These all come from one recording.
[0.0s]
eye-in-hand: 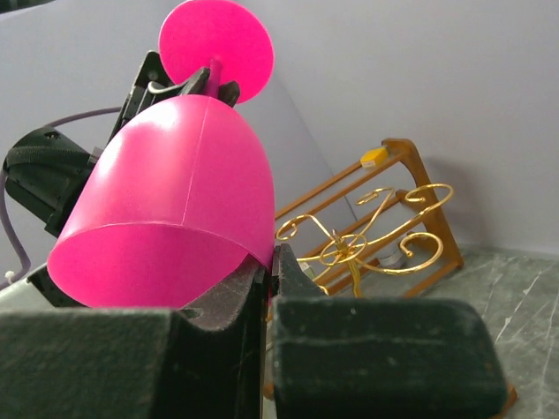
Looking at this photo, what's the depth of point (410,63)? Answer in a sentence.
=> In this image, the depth of point (410,63) is roughly 640 millimeters.
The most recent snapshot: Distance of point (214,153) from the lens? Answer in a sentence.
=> The distance from the camera to point (214,153) is 132 millimeters.
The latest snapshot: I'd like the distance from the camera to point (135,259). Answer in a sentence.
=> The z-distance from the camera to point (135,259) is 163 millimeters.
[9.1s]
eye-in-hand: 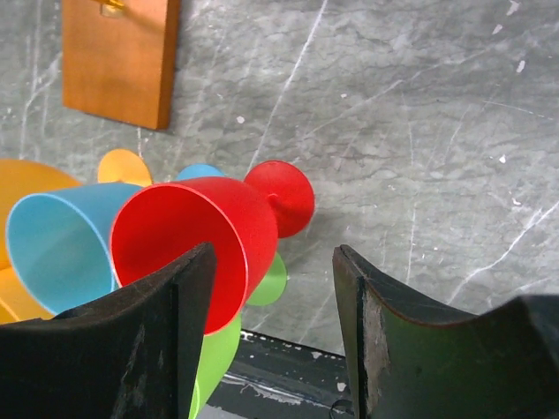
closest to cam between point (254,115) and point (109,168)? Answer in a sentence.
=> Weighing point (254,115) against point (109,168) for camera distance, the nearer is point (254,115).
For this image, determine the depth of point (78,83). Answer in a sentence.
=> Seen from the camera, point (78,83) lies at a depth of 353 millimeters.
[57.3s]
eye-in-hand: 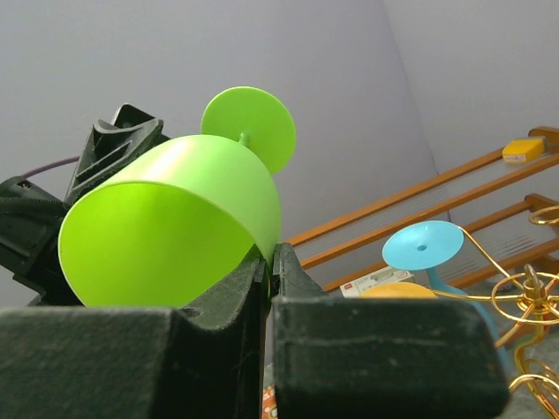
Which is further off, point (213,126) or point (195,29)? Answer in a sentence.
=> In this photo, of point (213,126) and point (195,29), the more distant one is point (195,29).
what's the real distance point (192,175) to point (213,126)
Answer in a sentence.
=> Between point (192,175) and point (213,126), the distance is 153 millimeters.
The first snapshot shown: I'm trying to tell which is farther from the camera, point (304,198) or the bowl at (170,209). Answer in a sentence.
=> Of point (304,198) and the bowl at (170,209), the more remote from the camera is point (304,198).
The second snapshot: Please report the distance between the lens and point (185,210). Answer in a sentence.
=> The depth at point (185,210) is 227 millimeters.
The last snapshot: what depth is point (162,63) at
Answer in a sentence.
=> Point (162,63) has a depth from the camera of 638 millimeters.
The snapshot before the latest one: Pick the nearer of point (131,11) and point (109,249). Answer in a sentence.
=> Between point (109,249) and point (131,11), the nearer to the camera turns out to be point (109,249).
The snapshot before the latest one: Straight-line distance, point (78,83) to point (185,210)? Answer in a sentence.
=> As the crow flies, point (78,83) to point (185,210) is 231 millimeters.
